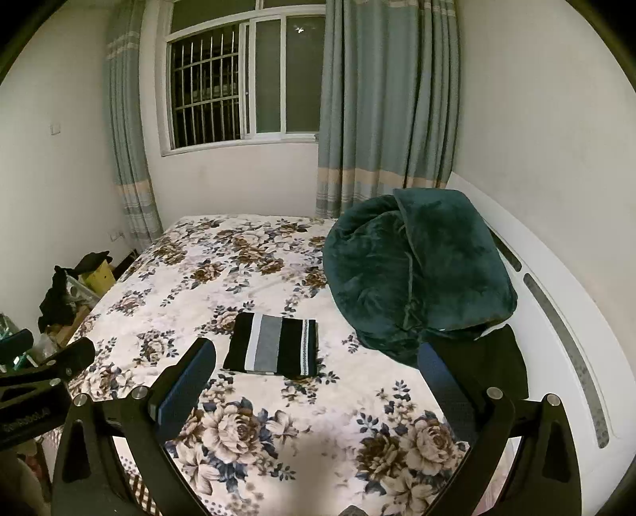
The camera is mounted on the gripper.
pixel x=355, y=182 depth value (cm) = 159.8
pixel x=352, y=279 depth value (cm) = 91.3
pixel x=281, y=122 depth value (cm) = 157.0
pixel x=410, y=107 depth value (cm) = 120.4
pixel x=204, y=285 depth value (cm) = 104.2
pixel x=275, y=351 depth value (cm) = 75.8
